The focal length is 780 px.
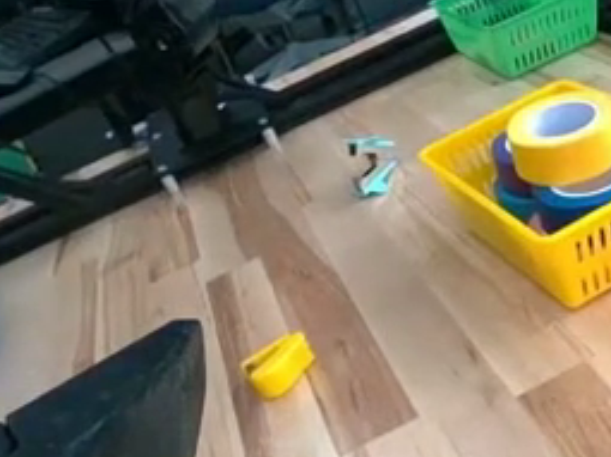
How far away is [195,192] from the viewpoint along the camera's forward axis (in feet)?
2.430

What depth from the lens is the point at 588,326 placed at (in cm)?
38.2

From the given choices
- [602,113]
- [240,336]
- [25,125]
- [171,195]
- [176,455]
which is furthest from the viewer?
[25,125]

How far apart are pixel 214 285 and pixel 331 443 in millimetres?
211

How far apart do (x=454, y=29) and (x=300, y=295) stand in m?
0.369

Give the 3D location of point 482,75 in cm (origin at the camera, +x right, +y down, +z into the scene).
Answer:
(16.5, -14.2, 70.9)

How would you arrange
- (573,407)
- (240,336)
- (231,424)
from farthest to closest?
(240,336) → (231,424) → (573,407)

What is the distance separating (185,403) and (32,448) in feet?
0.095

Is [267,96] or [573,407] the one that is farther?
[267,96]

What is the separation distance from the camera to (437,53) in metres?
0.798

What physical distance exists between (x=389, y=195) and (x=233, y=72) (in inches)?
11.11

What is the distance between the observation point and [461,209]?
1.603 ft

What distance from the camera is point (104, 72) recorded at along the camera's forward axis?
3.801 feet

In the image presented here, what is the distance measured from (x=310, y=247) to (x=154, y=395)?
0.475m

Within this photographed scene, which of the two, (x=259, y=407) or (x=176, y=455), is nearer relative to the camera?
(x=176, y=455)

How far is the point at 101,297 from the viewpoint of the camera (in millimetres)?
630

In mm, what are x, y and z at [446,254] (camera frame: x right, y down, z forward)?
(90, 17, 486)

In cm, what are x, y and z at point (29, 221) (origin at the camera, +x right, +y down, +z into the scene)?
(-27.5, -0.7, 80.1)

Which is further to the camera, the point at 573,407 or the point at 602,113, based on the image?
the point at 602,113

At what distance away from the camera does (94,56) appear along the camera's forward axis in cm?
117.6

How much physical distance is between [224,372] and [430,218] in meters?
0.173

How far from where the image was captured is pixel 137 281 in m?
0.627

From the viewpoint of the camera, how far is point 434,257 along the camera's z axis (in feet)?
1.604
